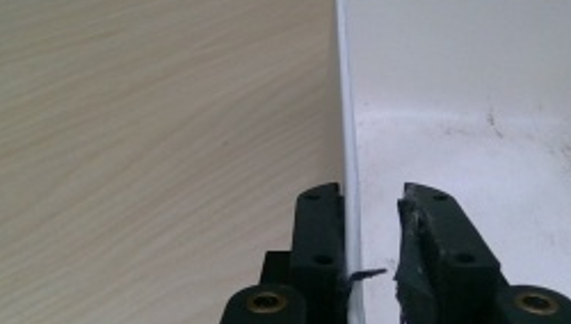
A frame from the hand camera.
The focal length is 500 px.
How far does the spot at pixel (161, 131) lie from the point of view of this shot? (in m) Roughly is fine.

0.32 metres, roughly.

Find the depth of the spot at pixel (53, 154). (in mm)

Depth: 307 millimetres.

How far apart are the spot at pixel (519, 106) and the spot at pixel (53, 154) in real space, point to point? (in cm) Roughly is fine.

Around 28 centimetres, point to point.

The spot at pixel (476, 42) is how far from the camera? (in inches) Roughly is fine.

Roughly 11 inches.

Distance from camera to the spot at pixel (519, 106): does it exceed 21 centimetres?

Yes.

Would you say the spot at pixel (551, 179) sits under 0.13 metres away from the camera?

No.

